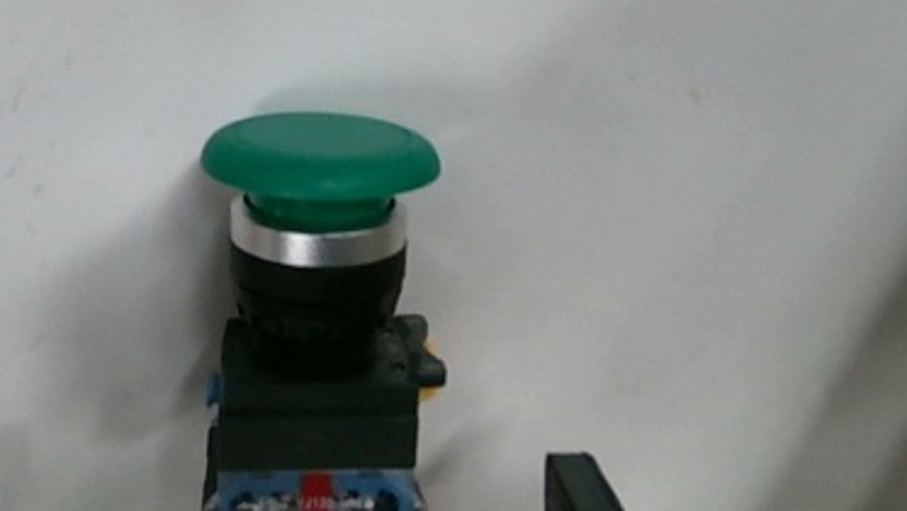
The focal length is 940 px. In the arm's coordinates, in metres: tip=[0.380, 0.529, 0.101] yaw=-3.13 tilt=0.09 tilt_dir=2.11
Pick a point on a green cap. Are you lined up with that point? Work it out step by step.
Green cap: at (314, 171)
Where the gripper would land: (271, 475)
Gap right in the image ≈ 0.009 m
Gap up in the image ≈ 0.056 m
Image right, in the arm's axes = (cos(yaw), sin(yaw)) = (cos(-3.13), sin(-3.13)) = (-1.000, -0.012)
Image up, in the arm's axes = (-sin(yaw), cos(yaw)) = (0.012, -1.000)
Move = gap right * image right + gap up * image up = 0.009 * (-1.000, -0.012) + 0.056 * (0.012, -1.000) = (-0.008, -0.056) m
Target = tip + move = (0.380, 0.529) + (-0.008, -0.056) = (0.372, 0.473) m
Distance to move = sqrt((-0.008)^2 + (-0.056)^2) = 0.057 m
Lined up (within 0.02 m)? 0.057 >= 0.02, so no
